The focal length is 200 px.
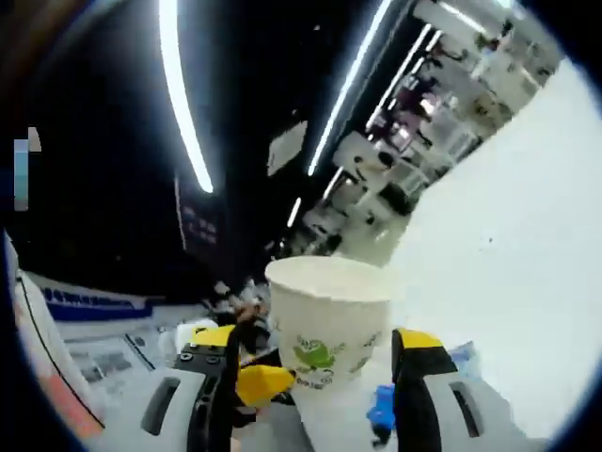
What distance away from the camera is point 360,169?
10.550 feet

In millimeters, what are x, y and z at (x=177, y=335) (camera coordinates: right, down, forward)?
(-149, 113, 164)

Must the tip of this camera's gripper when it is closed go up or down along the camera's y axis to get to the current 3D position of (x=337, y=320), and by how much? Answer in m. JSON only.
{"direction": "up", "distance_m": 0.018}

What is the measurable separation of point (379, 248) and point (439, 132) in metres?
2.225

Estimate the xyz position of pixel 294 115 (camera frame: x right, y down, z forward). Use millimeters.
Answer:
(-255, -1913, 2787)

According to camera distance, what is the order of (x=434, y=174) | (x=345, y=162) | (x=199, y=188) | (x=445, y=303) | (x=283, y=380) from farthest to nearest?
(x=345, y=162), (x=434, y=174), (x=199, y=188), (x=445, y=303), (x=283, y=380)

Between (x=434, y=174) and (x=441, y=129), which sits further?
(x=434, y=174)

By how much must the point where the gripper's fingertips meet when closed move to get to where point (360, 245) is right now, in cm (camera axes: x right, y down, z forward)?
(110.2, 19.1, 420.4)

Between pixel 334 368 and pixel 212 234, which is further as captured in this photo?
pixel 212 234

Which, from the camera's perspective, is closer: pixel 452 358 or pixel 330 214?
pixel 452 358

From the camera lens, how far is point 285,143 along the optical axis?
291.8 centimetres

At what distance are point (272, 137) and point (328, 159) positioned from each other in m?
1.835

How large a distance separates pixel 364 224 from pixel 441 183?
144.53 inches

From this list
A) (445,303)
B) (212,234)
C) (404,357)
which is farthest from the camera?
(212,234)

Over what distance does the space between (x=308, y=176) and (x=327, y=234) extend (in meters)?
1.510

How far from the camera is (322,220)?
4924mm

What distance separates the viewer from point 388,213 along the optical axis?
3.923 m

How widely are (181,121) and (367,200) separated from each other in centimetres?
370.2

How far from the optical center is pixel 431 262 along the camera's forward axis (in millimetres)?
511

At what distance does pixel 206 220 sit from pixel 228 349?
762 millimetres

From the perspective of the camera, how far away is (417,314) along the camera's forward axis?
407mm

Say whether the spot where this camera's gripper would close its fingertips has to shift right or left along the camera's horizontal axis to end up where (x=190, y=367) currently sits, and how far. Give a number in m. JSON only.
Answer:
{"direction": "left", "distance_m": 0.060}

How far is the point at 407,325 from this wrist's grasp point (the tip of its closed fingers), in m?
0.395

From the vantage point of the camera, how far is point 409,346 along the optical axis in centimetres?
7.8

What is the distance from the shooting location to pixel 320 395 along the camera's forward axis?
1.429 feet

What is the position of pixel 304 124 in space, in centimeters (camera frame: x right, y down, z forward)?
(-10.6, -179.6, 291.4)

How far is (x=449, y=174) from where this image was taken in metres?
0.774
